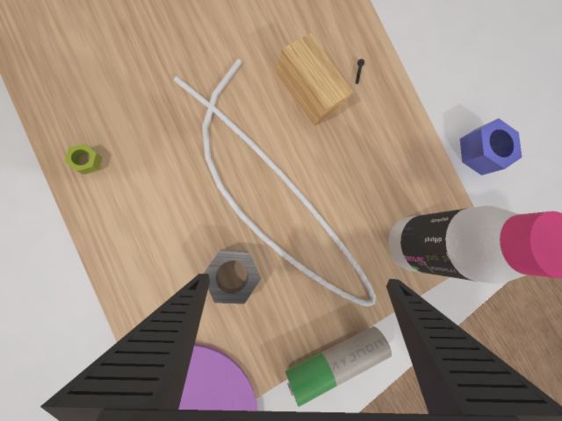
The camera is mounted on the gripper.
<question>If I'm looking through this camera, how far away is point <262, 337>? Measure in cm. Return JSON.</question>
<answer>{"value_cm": 17.3}</answer>
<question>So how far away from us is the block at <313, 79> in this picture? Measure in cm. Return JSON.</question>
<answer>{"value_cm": 17.7}</answer>
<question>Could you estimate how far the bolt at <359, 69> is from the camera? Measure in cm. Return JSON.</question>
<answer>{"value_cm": 21.0}</answer>
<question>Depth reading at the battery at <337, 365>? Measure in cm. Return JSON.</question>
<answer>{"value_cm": 16.1}</answer>
